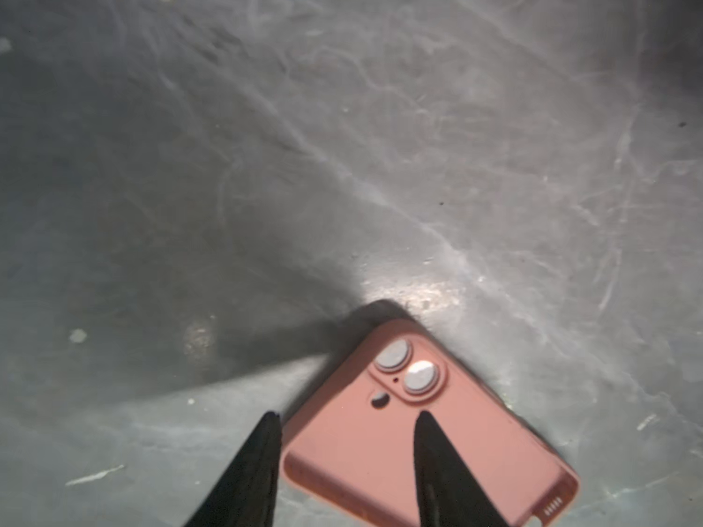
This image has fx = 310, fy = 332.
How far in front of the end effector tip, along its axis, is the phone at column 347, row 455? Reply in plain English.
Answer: Around 20mm to go.
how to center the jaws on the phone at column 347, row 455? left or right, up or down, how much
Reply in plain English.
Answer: The move is 0mm to the right and 42mm down.
